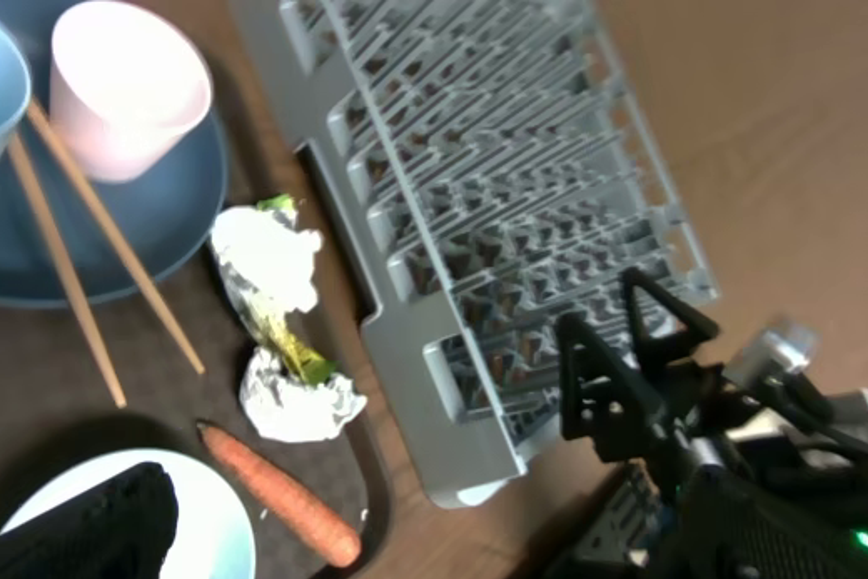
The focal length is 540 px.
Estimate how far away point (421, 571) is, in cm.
41.5
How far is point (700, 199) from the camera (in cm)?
84.9
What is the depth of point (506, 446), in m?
0.373
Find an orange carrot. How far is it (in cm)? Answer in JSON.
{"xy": [328, 534], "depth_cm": 34.3}
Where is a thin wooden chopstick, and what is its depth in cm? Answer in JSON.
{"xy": [85, 327], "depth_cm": 27.6}
